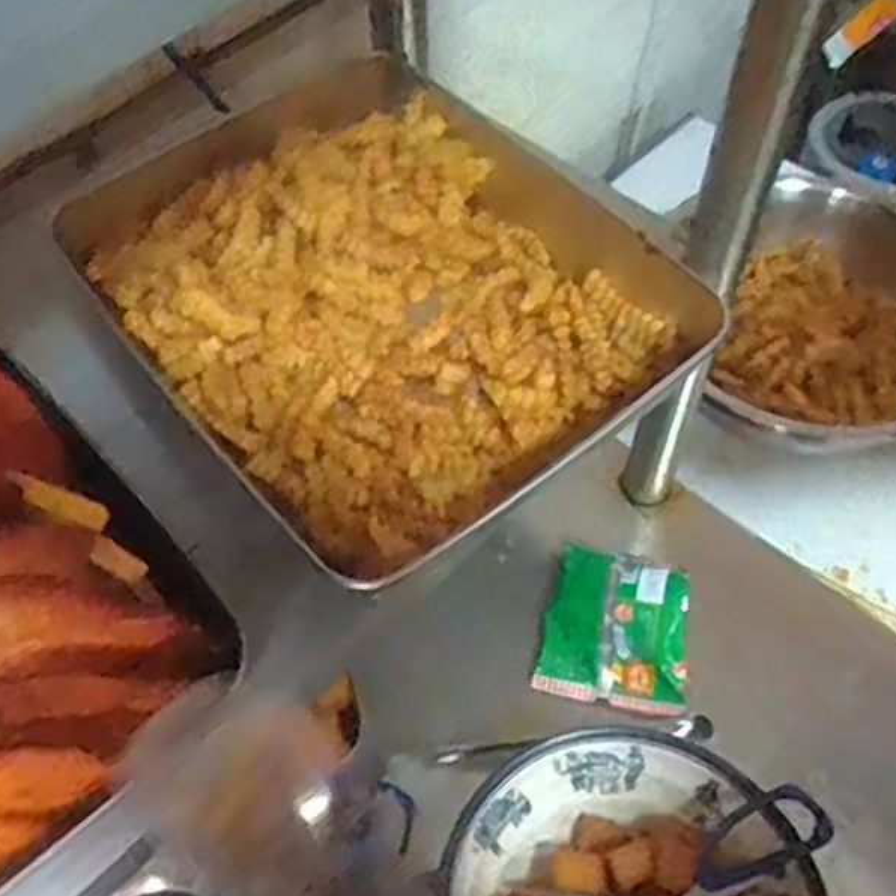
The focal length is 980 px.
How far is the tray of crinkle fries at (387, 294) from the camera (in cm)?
54.1
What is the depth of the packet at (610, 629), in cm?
68.7
